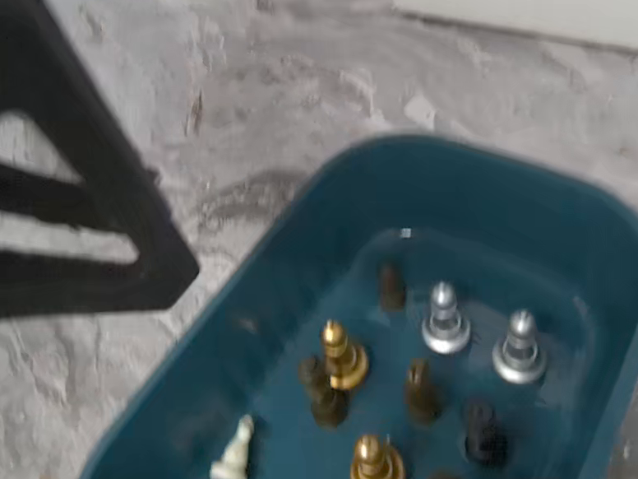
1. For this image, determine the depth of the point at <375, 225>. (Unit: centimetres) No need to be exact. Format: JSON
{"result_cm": 32}
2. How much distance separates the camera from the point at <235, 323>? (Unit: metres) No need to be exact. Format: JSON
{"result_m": 0.26}
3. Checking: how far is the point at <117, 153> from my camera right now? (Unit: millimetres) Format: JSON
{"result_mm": 117}
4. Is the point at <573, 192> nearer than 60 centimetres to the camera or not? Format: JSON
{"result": true}
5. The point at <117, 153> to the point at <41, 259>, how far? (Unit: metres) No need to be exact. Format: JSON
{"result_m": 0.03}
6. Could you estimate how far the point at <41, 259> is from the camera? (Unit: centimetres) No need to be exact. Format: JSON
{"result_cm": 13}
